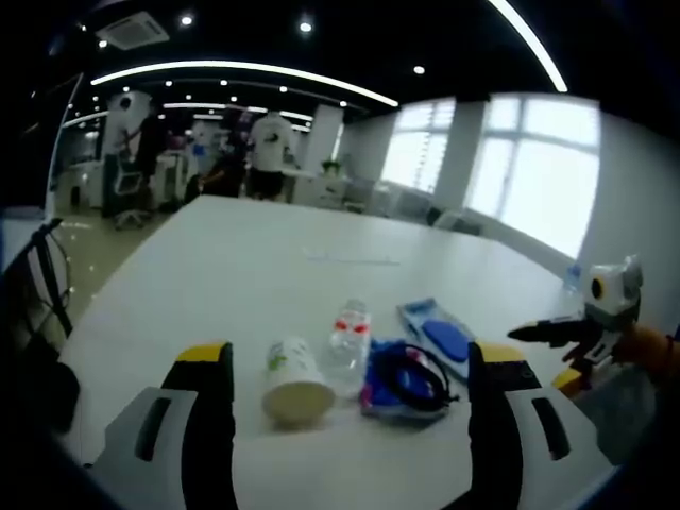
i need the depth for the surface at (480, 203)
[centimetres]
252.0 cm

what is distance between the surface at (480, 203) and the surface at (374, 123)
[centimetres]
380.1 cm

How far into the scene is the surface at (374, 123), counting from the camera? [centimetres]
508.6 cm

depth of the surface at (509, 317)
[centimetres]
49.3 cm

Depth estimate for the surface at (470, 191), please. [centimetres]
268.5 cm

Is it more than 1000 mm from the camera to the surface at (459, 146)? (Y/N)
Y

